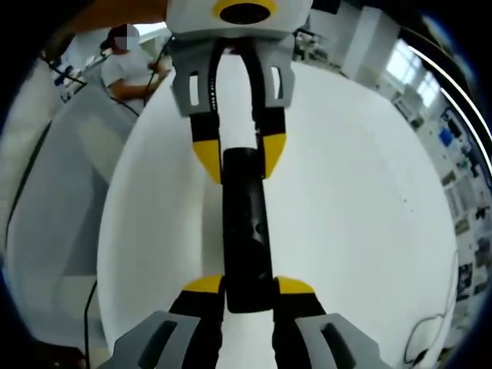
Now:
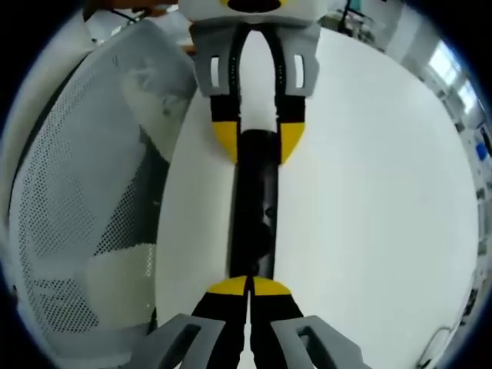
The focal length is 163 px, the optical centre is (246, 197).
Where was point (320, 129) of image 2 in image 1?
hidden
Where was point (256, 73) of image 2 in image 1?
[169, 119]
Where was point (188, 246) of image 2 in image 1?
[113, 251]
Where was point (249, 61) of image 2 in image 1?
[169, 108]
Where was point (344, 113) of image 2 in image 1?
[235, 139]
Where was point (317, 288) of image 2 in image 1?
hidden
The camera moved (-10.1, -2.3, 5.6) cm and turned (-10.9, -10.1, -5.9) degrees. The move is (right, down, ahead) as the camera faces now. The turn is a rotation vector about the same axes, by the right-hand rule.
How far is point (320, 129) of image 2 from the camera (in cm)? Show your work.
In image 1: hidden, so can't triangulate
Depth by eye: about 16.9 cm
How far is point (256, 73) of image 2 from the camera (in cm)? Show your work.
In image 1: (169, 119)
Lens distortion: too large to triangulate
Depth by eye: about 19.9 cm
